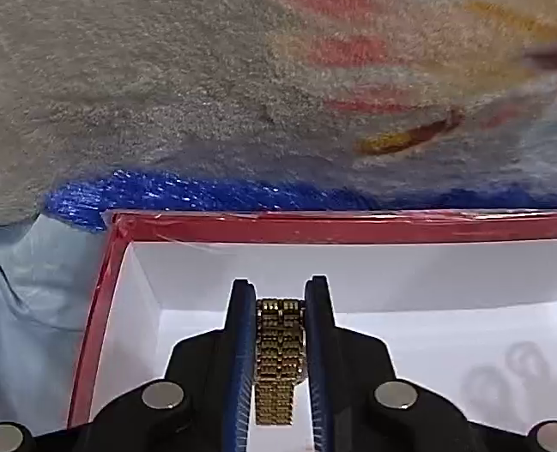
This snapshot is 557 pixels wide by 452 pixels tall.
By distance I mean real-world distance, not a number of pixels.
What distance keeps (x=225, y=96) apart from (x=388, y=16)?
82mm

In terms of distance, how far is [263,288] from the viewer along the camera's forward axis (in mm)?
257

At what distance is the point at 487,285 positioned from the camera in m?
0.26

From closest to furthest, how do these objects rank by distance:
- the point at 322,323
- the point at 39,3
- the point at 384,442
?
the point at 384,442 → the point at 322,323 → the point at 39,3

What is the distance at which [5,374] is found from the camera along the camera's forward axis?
250mm

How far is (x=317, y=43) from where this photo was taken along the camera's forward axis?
202 mm

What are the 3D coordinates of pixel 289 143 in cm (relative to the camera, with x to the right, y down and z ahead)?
(0.6, -4.1, 26.1)

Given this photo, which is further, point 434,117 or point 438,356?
point 438,356

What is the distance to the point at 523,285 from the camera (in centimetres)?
26.3

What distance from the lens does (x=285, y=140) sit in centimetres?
25.8

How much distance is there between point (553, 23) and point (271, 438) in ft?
0.76

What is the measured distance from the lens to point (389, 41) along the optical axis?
0.656ft

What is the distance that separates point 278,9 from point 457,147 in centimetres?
12.9

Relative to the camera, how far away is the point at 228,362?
0.296 feet

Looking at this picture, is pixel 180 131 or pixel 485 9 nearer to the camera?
pixel 485 9

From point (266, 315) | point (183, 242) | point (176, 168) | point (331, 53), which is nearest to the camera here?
point (266, 315)

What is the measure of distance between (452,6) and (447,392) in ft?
0.62

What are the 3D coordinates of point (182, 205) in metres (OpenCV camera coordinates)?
(-0.052, -0.011, 0.285)

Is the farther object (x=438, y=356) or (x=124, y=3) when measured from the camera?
(x=438, y=356)

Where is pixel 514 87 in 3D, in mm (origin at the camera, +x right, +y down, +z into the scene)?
(110, -62, 222)

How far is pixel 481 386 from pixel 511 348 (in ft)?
0.10

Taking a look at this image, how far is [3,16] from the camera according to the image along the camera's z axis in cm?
17.9

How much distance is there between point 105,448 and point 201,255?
0.558 ft
